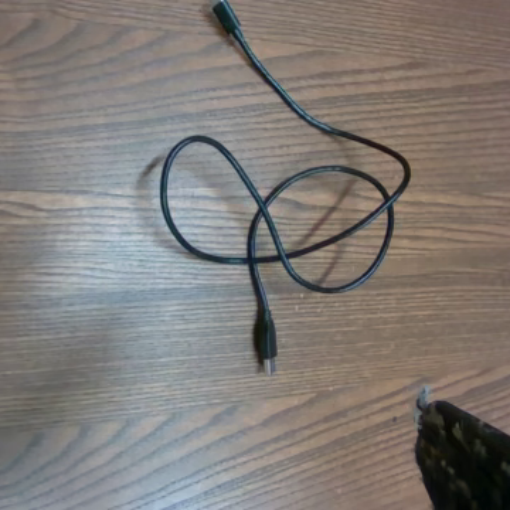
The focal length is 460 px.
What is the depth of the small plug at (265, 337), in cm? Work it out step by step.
Real size ≈ 5.0 cm
Opposite edges: (263, 311), (268, 374)
Size in the image = sqrt((268 - 263)^2 + (374 - 311)^2) = 63 px
Distance = focal length * real size / size in the image = 460 * 5.0 / 63 = 36.5 cm
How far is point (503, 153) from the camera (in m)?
0.441
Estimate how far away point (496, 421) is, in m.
0.426
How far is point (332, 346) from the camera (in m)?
0.376
